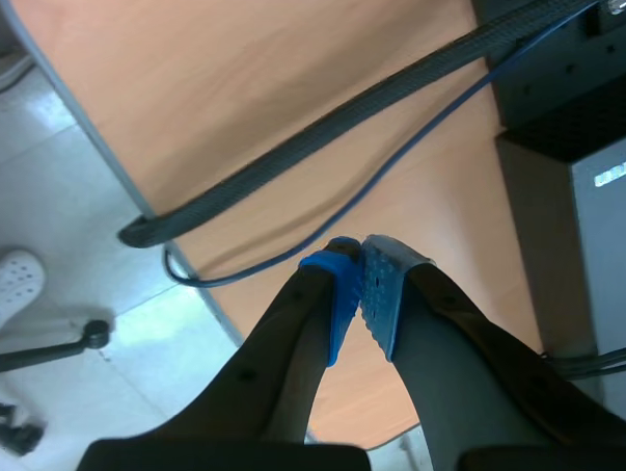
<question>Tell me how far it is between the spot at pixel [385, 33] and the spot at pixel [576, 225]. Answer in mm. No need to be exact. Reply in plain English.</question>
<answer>160 millimeters or so.</answer>
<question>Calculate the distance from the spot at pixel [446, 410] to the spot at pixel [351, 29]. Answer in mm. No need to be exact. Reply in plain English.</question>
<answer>It comes to 225 millimeters.</answer>
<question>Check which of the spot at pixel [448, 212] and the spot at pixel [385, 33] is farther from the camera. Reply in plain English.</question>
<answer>My answer is the spot at pixel [448, 212].</answer>
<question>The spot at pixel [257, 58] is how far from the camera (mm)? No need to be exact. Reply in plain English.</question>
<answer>About 242 millimeters from the camera.</answer>
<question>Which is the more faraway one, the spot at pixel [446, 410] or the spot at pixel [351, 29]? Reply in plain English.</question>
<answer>My answer is the spot at pixel [351, 29].</answer>
